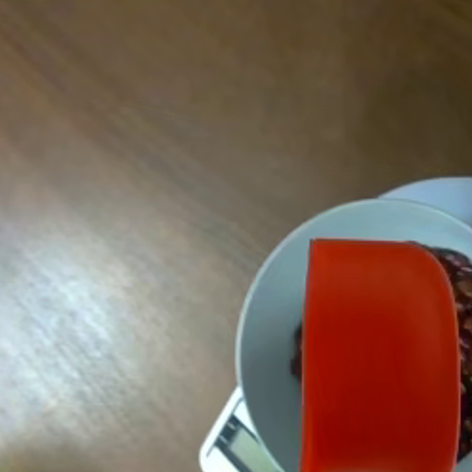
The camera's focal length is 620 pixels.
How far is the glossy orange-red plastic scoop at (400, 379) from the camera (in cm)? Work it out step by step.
Actual size ≈ 2.7 cm
Opposite edges: (303, 377), (460, 381)
Size in the image = √((460 - 303)² + (381 - 377)²) = 157 px
Distance from the camera = focal length · actual size / size in the image = 620 · 2.7 / 157 = 10.7 cm
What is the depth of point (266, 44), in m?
0.354
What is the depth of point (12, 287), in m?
0.455
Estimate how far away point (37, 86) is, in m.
0.445
